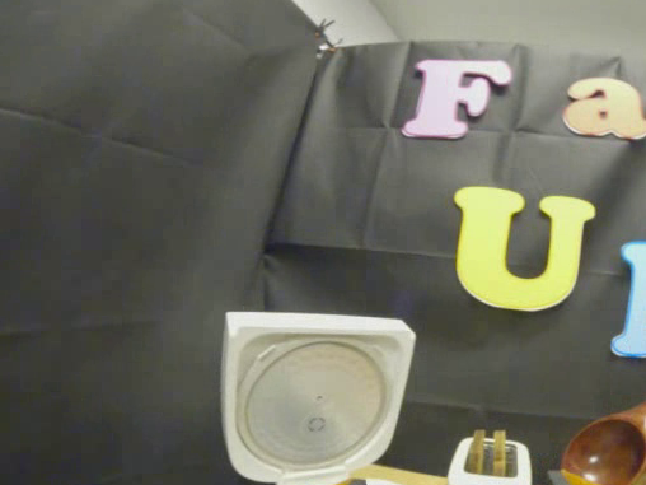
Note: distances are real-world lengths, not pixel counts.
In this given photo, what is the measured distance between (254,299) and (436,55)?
3.363 ft

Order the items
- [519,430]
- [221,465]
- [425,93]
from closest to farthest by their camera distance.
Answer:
1. [519,430]
2. [221,465]
3. [425,93]

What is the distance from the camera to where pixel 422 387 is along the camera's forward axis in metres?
0.927

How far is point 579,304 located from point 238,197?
93.9 centimetres

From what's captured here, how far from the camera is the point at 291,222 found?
118.0cm

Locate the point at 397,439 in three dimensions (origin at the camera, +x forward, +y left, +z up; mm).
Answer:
(917, -166, -572)

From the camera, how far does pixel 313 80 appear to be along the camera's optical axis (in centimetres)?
131.8

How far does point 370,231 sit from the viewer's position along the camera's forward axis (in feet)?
3.550

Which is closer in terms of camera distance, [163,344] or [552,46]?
[163,344]

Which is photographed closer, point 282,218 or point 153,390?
point 153,390

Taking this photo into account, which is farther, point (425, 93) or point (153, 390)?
point (425, 93)

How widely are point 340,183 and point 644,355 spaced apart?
971 mm

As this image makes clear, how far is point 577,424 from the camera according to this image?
75.0 cm

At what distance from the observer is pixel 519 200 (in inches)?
36.88

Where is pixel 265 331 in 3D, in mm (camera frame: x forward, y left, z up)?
(436, 67, -107)

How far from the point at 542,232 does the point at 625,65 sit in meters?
0.723

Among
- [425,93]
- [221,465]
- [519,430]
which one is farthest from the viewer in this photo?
[425,93]

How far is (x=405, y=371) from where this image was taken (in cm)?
53.9

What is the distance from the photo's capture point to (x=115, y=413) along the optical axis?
29.79 inches

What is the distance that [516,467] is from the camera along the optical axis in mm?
525

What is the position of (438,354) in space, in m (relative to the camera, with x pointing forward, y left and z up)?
(0.932, -0.278, -0.313)

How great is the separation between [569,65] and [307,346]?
1195mm

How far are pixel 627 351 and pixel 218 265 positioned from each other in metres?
1.063
